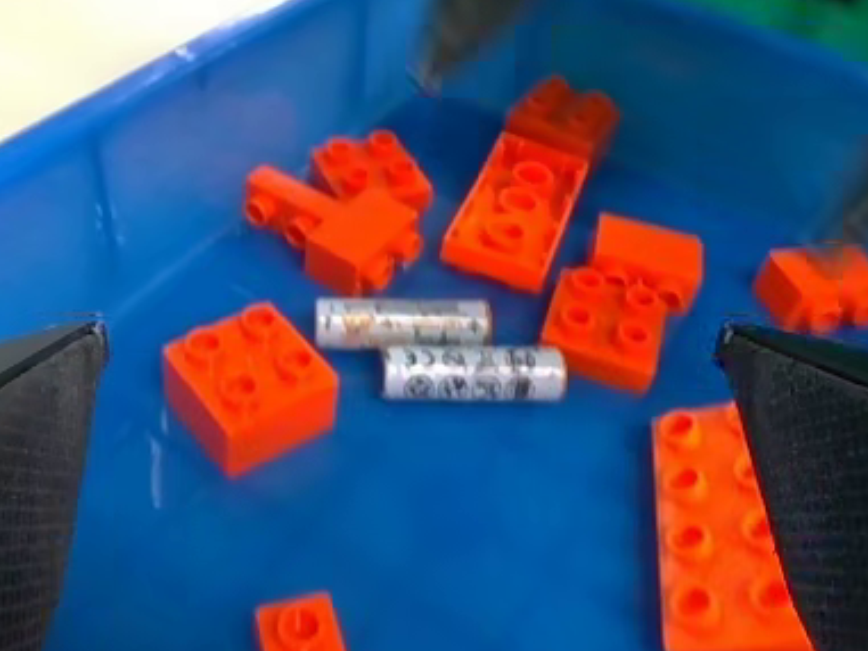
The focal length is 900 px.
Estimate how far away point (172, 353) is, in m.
0.215
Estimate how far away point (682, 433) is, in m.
0.218
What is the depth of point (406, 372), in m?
0.223
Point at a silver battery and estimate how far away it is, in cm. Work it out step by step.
Position in the image: (465, 372)
Opposite edges: (383, 374), (566, 374)
Size in pixels = 566 − 383 = 183 px
True size ≈ 4.6 cm
Depth = focal length × true size ÷ size in pixels = 900 × 4.6 ÷ 183 = 22.6 cm
